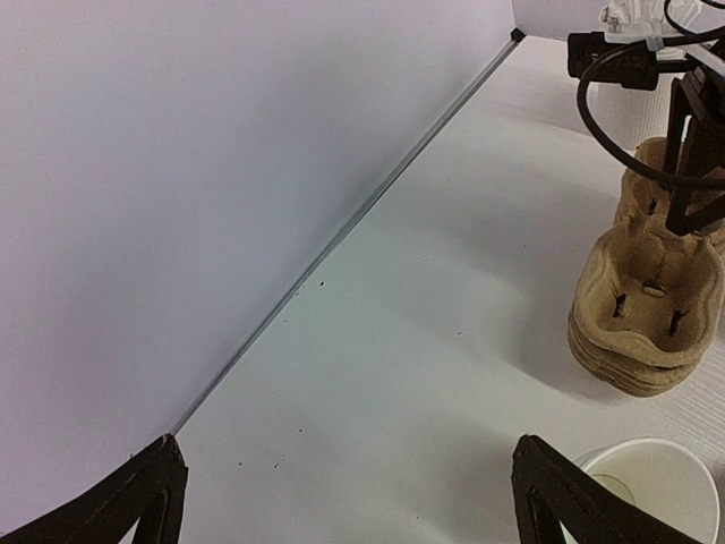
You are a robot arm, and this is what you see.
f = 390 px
1. distance camera the point at (412, 23)
(Unit: cm)
43.4
2. Along the viewing direction, how far away is the point at (577, 54)? (Unit: cm)
16.3
3. The point at (42, 372) — depth? (Unit: cm)
27.0
4. Estimate how far from the lens the point at (469, 79) is. (Unit: cm)
56.8
